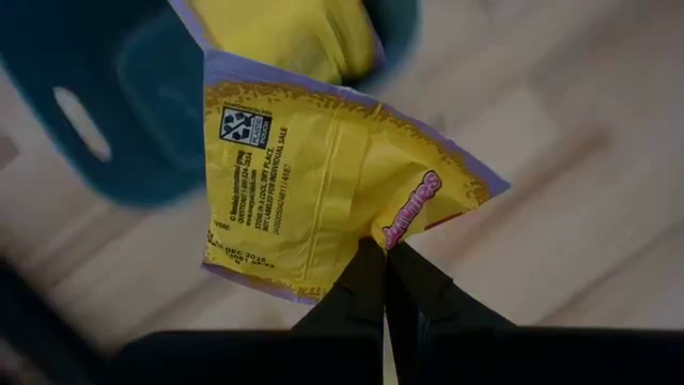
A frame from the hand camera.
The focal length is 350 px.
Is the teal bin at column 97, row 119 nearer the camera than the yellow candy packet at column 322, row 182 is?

No.

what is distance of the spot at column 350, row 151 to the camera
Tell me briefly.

Roughly 9.4 cm.

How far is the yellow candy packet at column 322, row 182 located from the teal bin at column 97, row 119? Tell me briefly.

Straight line: 16.8 cm.

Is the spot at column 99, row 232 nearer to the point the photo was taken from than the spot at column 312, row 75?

No.

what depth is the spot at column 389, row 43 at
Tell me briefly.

19.3 cm.

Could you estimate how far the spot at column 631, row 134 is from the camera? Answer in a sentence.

The camera is 21.0 cm from the spot at column 631, row 134.

